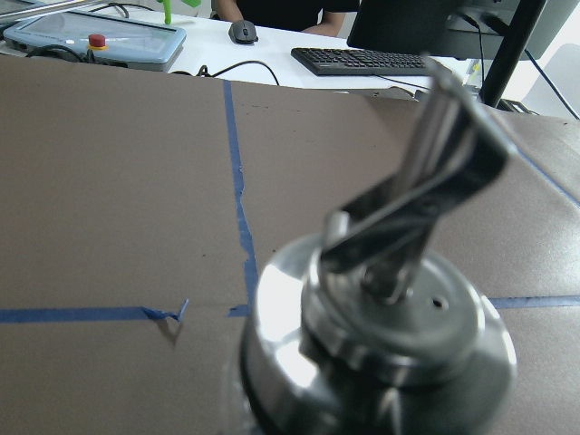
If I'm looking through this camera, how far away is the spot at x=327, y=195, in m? 0.409 metres
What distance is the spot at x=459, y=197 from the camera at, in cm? 10.9 centimetres
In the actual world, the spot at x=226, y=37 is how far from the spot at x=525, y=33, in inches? 26.6 inches
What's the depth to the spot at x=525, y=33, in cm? 70.8 centimetres
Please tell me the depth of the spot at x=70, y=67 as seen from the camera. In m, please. 0.527 metres
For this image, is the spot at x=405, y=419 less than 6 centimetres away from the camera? no
